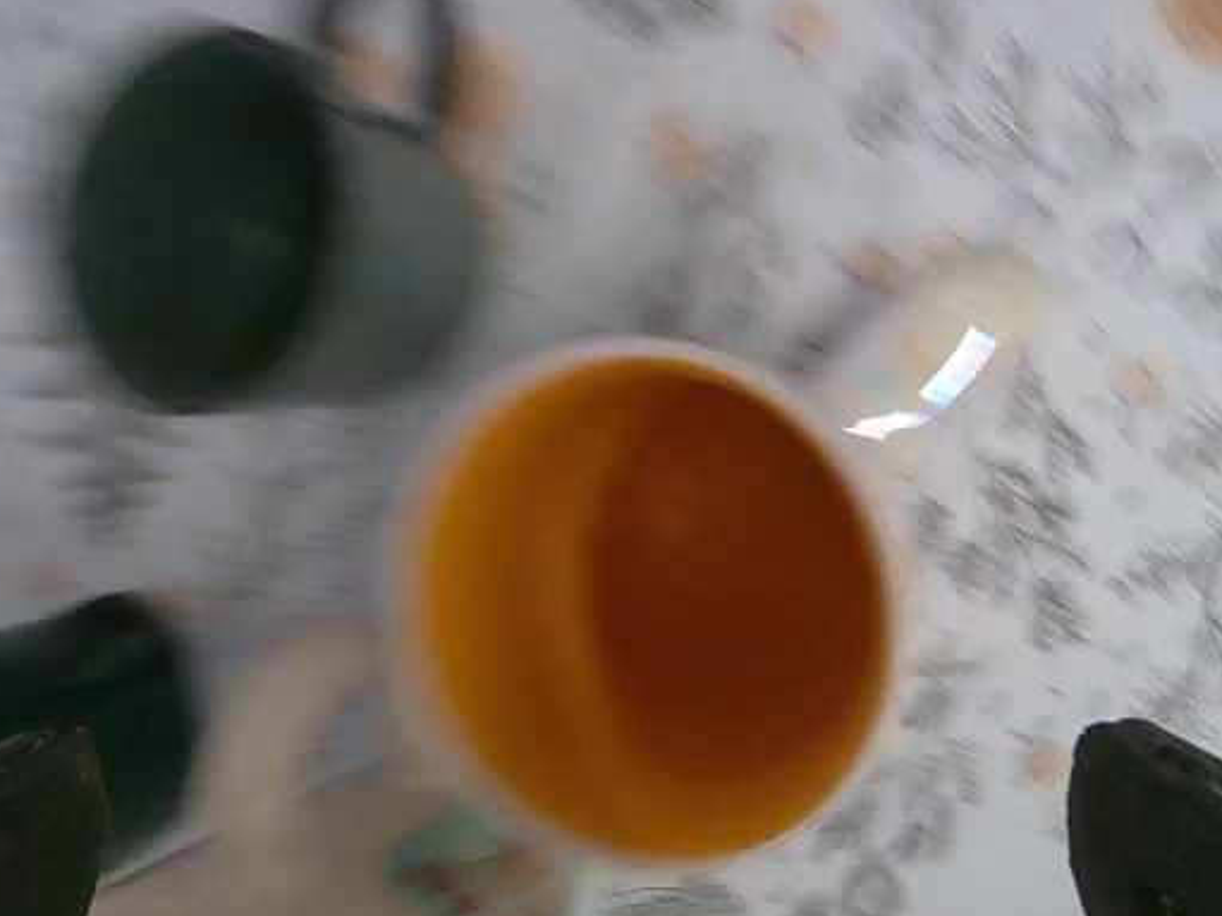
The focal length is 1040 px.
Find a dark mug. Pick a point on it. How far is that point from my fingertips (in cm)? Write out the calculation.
Where the fingertips would meet: pixel (578, 780), depth ≈ 9.5 cm
Dark mug: pixel (269, 216), depth ≈ 30.9 cm
Ahead = object depth − fingertip depth = 30.9 − 9.5 = 21.4 cm
Right of the fingertips ≈ -8.9 cm
Down from the fingertips ≈ -9.1 cm
Distance = √(ahead² + right² + down²) = √(21.4² + (-8.9)² + (-9.1)²) = 24.9 cm
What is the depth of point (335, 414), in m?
0.323
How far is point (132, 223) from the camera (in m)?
0.270
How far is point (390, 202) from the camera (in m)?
0.242
